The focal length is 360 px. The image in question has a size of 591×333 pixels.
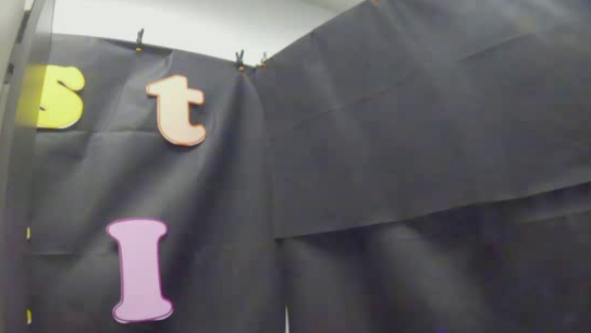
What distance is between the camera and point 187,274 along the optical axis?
0.872 meters

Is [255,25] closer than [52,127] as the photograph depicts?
No

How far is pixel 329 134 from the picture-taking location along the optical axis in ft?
3.166

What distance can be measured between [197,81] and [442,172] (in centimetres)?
83.9

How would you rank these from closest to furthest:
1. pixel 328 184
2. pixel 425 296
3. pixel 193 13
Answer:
1. pixel 425 296
2. pixel 328 184
3. pixel 193 13

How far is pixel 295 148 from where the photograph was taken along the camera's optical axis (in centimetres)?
105.2

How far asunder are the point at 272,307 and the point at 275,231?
260 millimetres

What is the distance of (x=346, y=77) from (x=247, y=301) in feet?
2.528

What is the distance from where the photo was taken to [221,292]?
0.900 meters

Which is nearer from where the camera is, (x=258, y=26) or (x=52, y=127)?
(x=52, y=127)

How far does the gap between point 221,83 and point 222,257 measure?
67.7 cm

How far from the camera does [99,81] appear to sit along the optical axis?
0.940m

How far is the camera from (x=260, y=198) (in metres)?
1.067

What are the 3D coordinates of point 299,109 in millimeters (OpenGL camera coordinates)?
(22, 197, -1070)

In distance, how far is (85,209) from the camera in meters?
0.776

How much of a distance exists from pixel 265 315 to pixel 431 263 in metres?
0.528

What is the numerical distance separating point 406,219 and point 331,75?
497 millimetres

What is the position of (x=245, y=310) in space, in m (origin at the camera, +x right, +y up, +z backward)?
(-0.123, -0.465, -0.917)

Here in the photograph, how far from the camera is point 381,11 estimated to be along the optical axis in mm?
879

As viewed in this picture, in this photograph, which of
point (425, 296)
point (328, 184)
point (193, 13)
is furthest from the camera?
point (193, 13)

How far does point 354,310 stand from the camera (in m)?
0.816

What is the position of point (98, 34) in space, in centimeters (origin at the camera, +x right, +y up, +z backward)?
(-62.8, 57.1, -101.9)

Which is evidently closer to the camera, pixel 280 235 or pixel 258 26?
pixel 280 235
